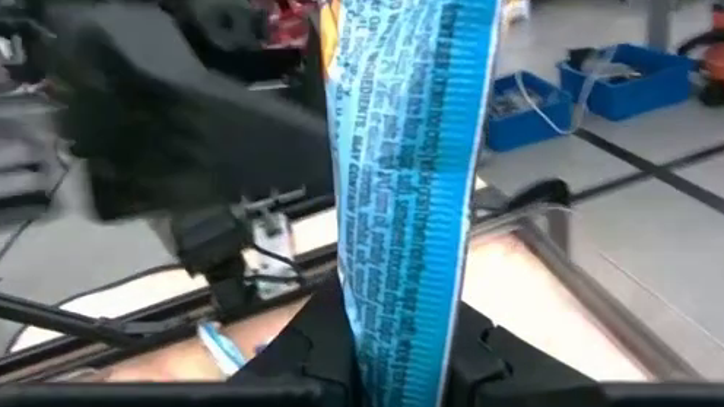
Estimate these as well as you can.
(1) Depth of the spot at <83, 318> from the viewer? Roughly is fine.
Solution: 22 in
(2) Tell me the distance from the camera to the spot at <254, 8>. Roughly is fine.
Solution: 7 in
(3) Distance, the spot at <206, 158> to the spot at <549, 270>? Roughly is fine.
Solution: 20 in
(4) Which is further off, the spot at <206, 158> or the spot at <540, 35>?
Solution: The spot at <540, 35>
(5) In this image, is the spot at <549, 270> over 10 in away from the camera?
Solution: Yes
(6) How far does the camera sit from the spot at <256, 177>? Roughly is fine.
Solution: 4 in
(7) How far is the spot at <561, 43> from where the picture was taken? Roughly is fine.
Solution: 136 in
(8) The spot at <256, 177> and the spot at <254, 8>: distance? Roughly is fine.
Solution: 4 in
